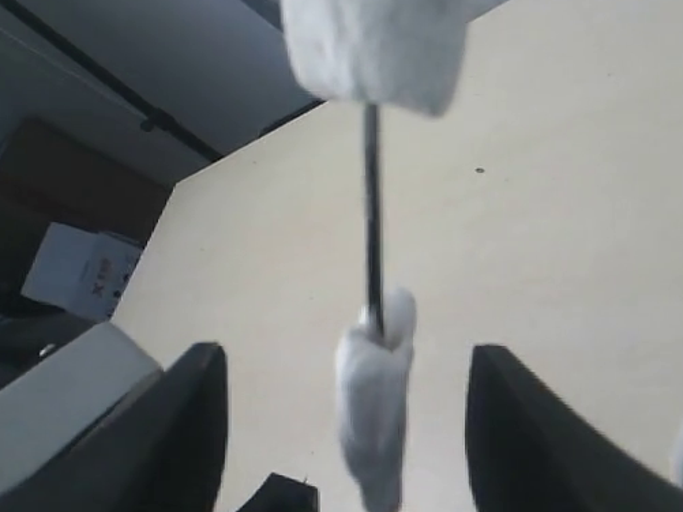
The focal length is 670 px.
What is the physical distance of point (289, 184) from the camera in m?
0.748

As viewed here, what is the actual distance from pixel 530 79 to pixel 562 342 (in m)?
0.224

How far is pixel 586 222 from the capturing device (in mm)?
385

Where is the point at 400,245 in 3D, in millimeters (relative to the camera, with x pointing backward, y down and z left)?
(-518, -8, -45)

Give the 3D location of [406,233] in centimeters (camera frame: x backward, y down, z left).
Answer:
(-52.0, -1.8, -5.1)

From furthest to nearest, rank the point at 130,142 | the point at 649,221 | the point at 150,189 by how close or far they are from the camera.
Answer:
the point at 150,189 > the point at 130,142 > the point at 649,221

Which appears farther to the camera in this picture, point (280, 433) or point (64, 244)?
point (64, 244)

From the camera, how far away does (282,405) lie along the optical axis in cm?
53.6

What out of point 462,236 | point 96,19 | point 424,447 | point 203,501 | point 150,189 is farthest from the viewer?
point 150,189

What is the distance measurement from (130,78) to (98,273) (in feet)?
1.788

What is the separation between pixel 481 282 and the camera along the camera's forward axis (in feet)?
1.403

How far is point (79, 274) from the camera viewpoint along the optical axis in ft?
5.844

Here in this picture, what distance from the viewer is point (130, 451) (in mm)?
82

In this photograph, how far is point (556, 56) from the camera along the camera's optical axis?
482 millimetres

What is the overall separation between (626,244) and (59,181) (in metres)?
1.948

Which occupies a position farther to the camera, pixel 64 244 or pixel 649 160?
pixel 64 244

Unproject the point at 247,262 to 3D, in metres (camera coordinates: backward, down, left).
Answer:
(-0.731, 0.006, 0.102)

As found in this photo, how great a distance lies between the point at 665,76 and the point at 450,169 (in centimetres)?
17.0

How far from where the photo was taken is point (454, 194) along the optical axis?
0.497m

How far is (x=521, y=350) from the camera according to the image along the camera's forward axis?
1.236 feet

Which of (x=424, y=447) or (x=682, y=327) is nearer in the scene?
(x=682, y=327)

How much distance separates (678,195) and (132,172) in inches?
79.38

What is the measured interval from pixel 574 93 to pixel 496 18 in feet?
0.534
